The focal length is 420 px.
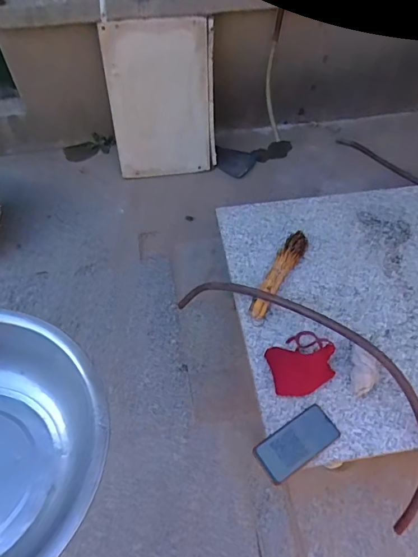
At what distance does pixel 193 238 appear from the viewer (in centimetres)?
170.3

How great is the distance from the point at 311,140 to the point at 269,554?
5.494 ft

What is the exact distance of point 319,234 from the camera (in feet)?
3.70

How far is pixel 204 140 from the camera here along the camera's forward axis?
6.029 feet

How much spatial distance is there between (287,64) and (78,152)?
1.05 metres

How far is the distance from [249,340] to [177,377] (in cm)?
46.8

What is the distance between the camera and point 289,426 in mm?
844

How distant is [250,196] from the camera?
1.88 meters

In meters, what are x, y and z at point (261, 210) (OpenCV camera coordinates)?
(0.147, -0.188, 1.178)

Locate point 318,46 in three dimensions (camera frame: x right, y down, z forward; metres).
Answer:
(0.456, -0.967, 1.762)

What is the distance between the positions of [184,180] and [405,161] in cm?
126.1

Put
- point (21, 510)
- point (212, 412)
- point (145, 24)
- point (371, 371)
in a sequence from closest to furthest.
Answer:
point (21, 510) → point (371, 371) → point (212, 412) → point (145, 24)

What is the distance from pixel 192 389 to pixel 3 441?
0.76 metres

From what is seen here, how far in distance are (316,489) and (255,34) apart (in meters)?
1.63

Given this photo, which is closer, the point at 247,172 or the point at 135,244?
the point at 135,244

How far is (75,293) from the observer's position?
1543 millimetres

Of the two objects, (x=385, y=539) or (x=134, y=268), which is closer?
(x=385, y=539)

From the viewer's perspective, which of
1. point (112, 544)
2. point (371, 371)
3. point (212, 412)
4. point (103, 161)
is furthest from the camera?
point (103, 161)

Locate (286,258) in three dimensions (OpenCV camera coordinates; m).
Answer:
(0.193, -0.051, 1.051)

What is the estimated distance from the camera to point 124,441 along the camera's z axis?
3.953 ft

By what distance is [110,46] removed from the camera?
5.045 feet

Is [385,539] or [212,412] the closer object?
[385,539]

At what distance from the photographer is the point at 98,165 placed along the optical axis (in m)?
1.99
